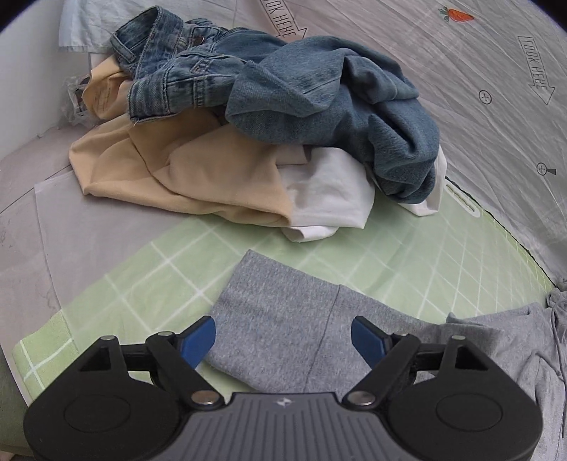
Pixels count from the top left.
The camera's distance to point column 318, row 140 comes out to 0.216 meters.
The depth of point column 483, row 240 exceeds that of point column 238, row 228 by 0.113 meters.
The camera depth at point column 442, row 263 is 0.276 meters.
Point column 483, row 240 lies at a distance from point column 238, row 228 of about 0.387 meters.
From where the picture was taken, point column 332, row 160 is about 0.220 meters away.
The camera is separated from point column 409, row 216 by 0.311 meters.
From the look of it, point column 375, row 176 is 0.265 meters from the camera.
